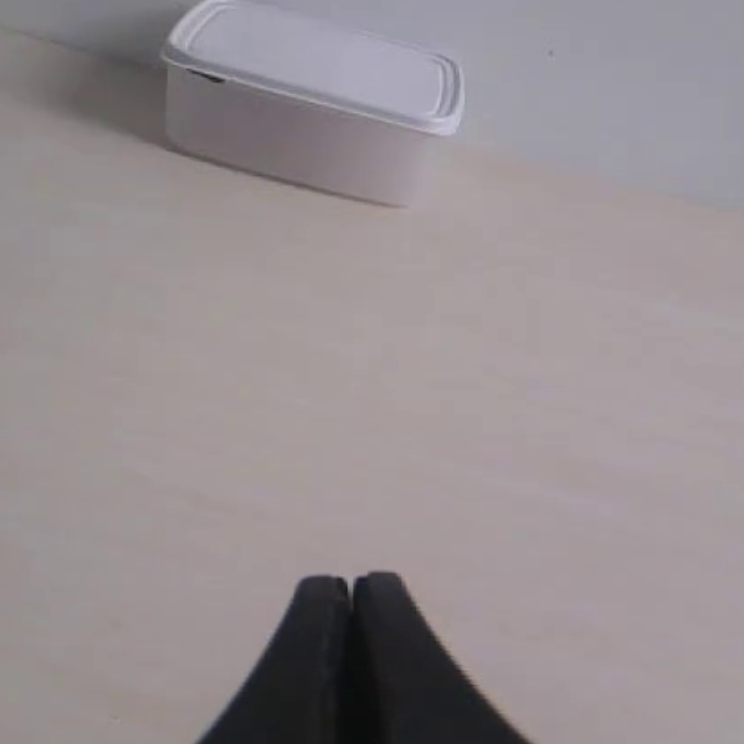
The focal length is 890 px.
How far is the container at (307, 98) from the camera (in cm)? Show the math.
Actual span ≈ 16.8 cm
Edge pixels: (164, 63), (438, 139)
Apparent span = √((438 - 164)² + (139 - 63)²) = 284 px
Distance = focal length · actual span / apparent span = 890 · 16.8 / 284 = 52.6 cm
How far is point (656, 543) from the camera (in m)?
0.381
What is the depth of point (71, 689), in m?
0.277
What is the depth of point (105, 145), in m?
0.550
